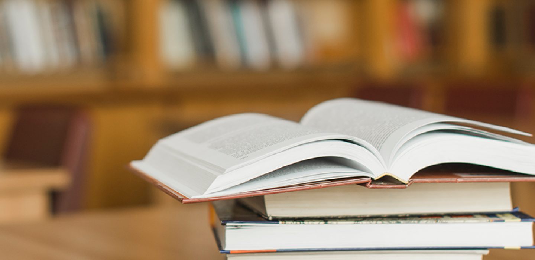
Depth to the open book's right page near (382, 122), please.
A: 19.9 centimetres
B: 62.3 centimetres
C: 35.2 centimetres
B
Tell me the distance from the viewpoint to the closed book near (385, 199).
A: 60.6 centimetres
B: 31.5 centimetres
A
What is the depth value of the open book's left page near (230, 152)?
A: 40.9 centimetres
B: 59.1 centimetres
B
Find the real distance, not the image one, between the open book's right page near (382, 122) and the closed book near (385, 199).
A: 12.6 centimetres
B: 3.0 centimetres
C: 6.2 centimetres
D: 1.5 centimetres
C
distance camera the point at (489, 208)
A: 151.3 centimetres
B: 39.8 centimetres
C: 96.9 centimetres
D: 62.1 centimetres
D
